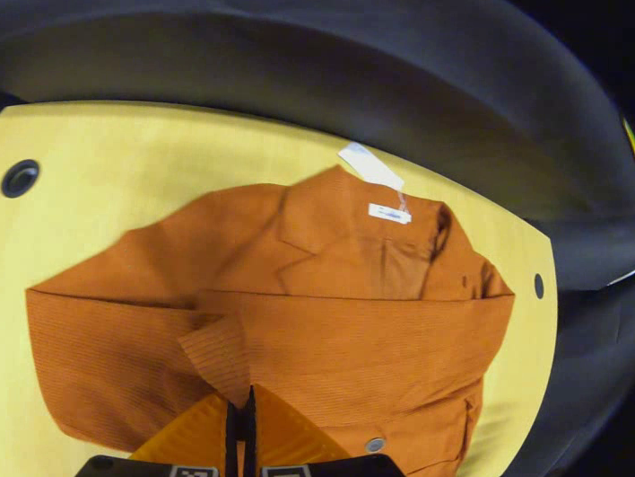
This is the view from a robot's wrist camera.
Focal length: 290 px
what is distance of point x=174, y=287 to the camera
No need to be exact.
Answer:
approximately 22 cm
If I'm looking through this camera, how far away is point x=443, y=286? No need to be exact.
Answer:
approximately 32 cm
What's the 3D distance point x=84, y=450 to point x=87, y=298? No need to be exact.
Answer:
approximately 18 cm
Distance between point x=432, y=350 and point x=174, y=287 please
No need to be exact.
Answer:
approximately 28 cm
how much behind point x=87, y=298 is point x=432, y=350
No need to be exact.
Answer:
approximately 10 cm
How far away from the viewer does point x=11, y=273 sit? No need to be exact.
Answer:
approximately 16 cm
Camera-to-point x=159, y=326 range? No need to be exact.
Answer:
approximately 20 cm
